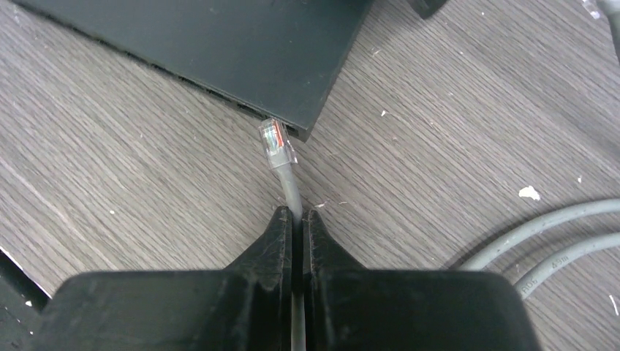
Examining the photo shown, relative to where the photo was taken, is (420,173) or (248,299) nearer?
(248,299)

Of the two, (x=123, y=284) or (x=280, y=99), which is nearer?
(x=123, y=284)

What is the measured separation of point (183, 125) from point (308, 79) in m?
0.066

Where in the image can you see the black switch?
(219,44)

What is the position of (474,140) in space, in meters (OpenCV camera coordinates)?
(0.085, -0.020, 0.158)

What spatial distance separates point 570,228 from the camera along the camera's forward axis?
15.4cm

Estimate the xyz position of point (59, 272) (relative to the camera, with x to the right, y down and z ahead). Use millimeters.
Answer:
(-115, 43, 146)

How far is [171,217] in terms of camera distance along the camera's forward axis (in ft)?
0.493

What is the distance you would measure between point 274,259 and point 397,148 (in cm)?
9.6

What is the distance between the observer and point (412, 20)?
16.5 centimetres

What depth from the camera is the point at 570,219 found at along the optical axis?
15.1 cm

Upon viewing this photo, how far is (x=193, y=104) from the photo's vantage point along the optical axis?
0.157 metres

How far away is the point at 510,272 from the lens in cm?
15.1

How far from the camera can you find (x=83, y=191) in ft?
0.494

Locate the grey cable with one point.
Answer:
(291, 186)

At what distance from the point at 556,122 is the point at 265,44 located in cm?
15.3

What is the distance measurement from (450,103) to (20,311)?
0.228 m

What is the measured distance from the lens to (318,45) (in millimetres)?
154
